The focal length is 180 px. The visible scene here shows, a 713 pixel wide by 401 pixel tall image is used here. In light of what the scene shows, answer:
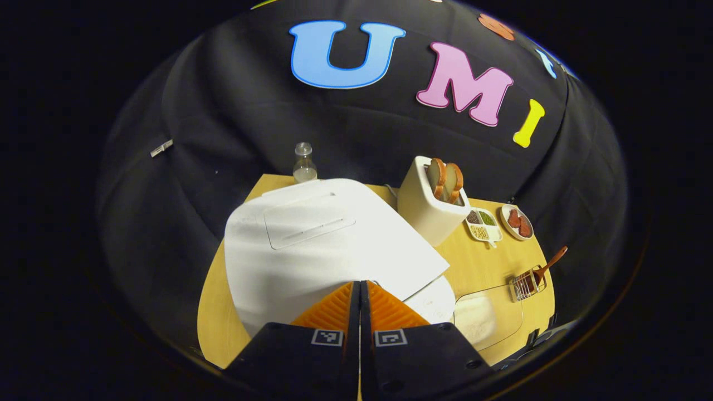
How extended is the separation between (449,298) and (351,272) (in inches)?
4.55

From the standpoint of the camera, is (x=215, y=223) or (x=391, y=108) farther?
(x=215, y=223)

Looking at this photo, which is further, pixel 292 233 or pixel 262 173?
pixel 262 173

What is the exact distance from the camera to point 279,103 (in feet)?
1.352

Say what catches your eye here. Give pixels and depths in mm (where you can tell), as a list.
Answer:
- cooker (312,239): 187 mm
- rice tray (485,317)

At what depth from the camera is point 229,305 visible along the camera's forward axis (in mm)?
244

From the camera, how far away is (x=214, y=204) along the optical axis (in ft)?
2.111

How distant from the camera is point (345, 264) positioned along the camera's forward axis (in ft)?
0.557

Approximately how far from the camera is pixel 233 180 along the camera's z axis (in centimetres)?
60.1

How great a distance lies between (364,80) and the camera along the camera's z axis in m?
0.384

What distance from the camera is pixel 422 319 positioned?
0.082 metres

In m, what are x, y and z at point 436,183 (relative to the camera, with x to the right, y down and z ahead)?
(0.167, -0.050, 0.349)

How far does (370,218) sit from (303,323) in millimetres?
158

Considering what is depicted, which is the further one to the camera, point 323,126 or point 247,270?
point 323,126

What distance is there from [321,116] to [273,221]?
416 mm

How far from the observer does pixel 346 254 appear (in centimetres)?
17.8

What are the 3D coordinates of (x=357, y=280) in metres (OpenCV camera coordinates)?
(0.000, 0.077, 0.145)

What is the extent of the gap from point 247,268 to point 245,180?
603mm
